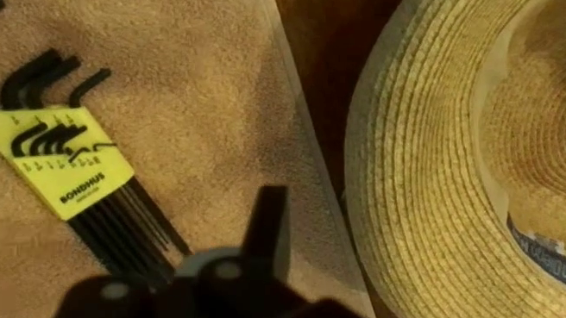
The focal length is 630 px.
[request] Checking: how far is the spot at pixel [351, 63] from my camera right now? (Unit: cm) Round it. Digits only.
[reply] 38
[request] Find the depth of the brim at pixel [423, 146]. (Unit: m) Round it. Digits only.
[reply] 0.29
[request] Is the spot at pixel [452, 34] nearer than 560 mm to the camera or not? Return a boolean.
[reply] True
